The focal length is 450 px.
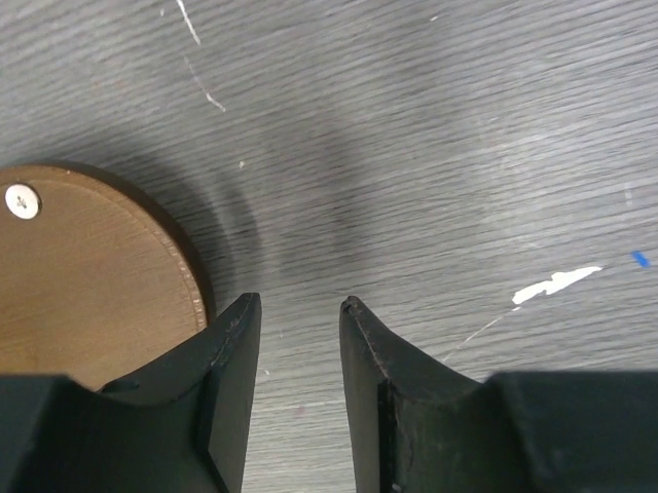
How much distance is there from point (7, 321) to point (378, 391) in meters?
0.149

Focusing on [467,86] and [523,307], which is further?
[523,307]

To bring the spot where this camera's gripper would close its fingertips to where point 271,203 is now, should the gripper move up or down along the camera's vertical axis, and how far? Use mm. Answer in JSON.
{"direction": "up", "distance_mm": 35}

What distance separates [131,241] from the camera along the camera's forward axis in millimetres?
137

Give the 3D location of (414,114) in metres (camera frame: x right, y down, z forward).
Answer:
(0.027, -0.041, 0.141)

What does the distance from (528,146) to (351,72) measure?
0.060 meters

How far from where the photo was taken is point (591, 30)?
0.129 meters

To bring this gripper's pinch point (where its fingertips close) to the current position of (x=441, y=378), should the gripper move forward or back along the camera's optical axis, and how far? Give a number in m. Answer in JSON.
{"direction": "back", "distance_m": 0.069}

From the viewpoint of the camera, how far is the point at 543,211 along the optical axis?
0.485 ft

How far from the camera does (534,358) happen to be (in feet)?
0.548

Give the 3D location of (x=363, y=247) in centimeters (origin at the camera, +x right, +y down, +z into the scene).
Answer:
(1.2, 0.0, 15.8)

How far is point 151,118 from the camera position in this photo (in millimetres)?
149

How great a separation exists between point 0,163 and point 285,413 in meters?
0.149

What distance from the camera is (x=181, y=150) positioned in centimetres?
15.2

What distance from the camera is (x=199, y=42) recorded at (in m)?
0.139

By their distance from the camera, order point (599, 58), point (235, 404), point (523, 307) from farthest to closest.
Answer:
1. point (523, 307)
2. point (599, 58)
3. point (235, 404)

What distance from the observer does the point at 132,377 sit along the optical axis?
77 millimetres

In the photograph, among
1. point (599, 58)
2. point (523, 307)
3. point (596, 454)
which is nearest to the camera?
point (596, 454)

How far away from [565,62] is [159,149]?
131 millimetres

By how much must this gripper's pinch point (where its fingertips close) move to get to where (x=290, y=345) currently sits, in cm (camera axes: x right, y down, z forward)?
(-0.5, 1.9, 2.6)

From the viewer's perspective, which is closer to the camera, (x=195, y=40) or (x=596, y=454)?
(x=596, y=454)

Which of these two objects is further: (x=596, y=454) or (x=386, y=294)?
(x=386, y=294)

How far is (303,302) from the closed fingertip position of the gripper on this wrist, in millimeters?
19

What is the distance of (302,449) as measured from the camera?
0.193m

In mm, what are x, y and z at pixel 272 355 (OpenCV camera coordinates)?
(-23, 44, 178)

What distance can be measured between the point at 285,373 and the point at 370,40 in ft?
0.414
